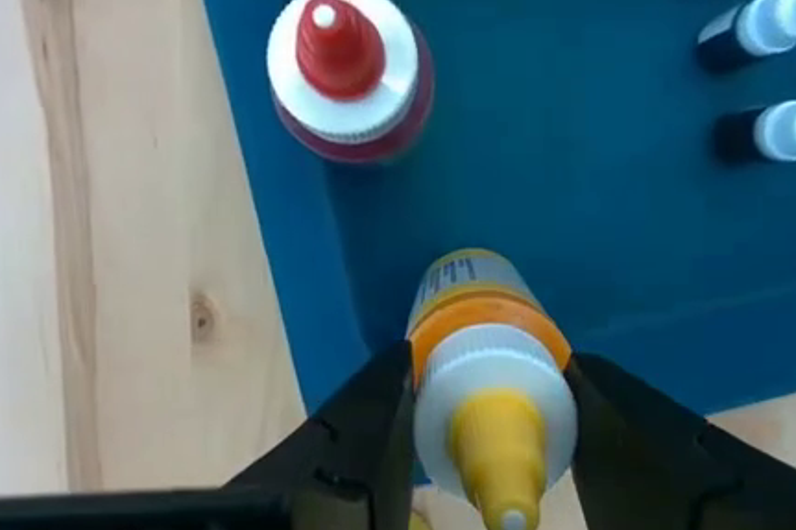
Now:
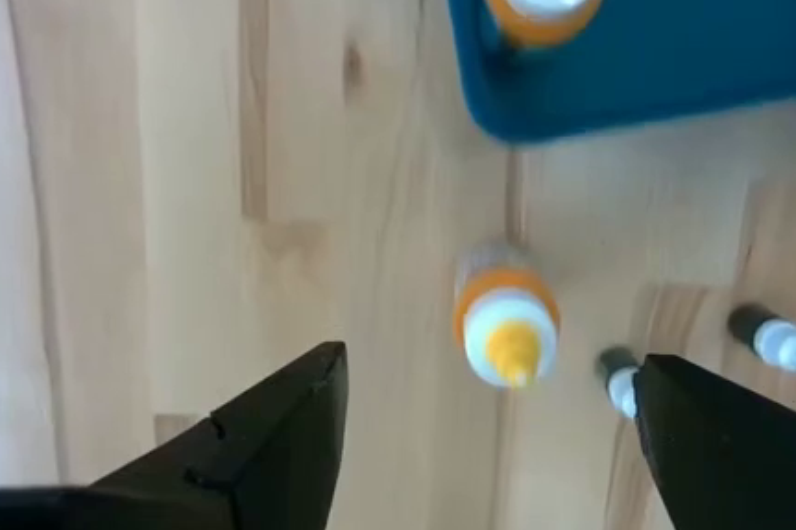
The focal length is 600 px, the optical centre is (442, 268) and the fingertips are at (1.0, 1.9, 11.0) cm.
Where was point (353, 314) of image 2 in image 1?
out of view
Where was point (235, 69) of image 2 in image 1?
[53, 330]
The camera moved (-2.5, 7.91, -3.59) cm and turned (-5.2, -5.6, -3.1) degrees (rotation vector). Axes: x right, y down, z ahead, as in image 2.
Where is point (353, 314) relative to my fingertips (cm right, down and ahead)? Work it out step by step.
Same point in image 1: out of view, so can't triangulate
Depth: about 27.2 cm
Right of the camera = (x - centre x) * depth / focal length = (353 - 442) * 27.2 / 600 = -4.0 cm
Down from the camera = (y - centre y) * depth / focal length = (314 - 268) * 27.2 / 600 = 2.1 cm
Offset = (right, down, depth) - fingertips = (-4.0, 2.1, 27.2) - (1.0, 1.9, 11.0) = (-5.0, 0.2, 16.2) cm
Between the fingers? no
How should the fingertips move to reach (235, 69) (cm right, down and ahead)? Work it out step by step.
Same point in image 1: (53, 330)
Lens distortion: small
With the camera's turn undone = (53, 330) rotated by (5.2, 5.6, 3.1) degrees = (132, 255)
Shift in y = 255 - 69 = 186 px
Pixels from centre = 255 - 268 = -13 px
Depth = (focal length * move down - pixels from centre * move ahead) / shift = (600 * 7.91 - (-13) * (-3.59)) / 186 = (4746 - 46.67) / 186 = 4699.33 / 186 = 25.3 cm
Right of the camera = (x - centre x) * depth / focal length = (235 - 442) * 25.3 / 600 = -8.7 cm
Down from the camera = (y - centre y) * depth / focal length = (69 - 268) * 25.3 / 600 = -8.4 cm
Offset = (right, down, depth) - fingertips = (-8.7, -8.4, 25.3) - (1.0, 1.9, 11.0) = (-9.7, -10.3, 14.3) cm
Between the fingers? no
